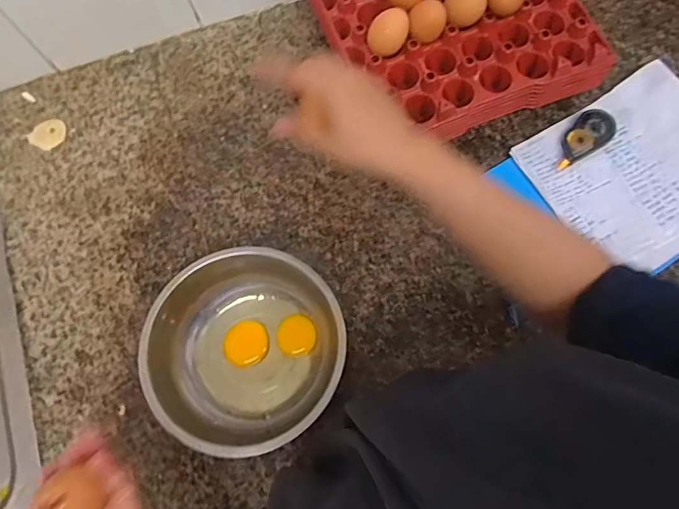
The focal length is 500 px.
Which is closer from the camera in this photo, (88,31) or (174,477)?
(174,477)

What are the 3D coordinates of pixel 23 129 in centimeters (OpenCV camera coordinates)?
(-41.4, -16.5, 67.8)

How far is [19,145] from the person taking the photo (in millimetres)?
671

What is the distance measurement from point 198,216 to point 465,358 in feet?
1.190

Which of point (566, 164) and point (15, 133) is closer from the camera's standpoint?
point (566, 164)

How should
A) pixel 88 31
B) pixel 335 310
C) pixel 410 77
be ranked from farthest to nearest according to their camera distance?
pixel 88 31 → pixel 410 77 → pixel 335 310

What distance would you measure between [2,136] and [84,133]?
108mm

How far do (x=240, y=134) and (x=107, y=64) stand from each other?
22.3 cm

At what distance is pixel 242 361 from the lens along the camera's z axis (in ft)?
1.846

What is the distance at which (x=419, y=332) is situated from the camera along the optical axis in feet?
1.836

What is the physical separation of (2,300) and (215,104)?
35.1cm

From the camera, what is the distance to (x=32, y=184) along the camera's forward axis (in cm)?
65.3

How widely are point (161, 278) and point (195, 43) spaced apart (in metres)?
0.339

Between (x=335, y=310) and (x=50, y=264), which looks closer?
(x=335, y=310)

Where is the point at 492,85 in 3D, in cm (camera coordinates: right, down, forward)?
(17.9, -19.8, 57.1)

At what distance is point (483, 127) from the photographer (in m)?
0.632

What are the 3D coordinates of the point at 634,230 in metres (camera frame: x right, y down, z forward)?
(0.352, -0.029, 0.572)

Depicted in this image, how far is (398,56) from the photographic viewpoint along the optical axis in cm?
56.9

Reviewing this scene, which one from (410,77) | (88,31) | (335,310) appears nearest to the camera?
(335,310)

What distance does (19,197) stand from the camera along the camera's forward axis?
64.7 centimetres

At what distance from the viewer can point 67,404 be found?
0.565m

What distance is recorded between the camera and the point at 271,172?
0.632m

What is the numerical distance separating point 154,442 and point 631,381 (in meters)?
0.480
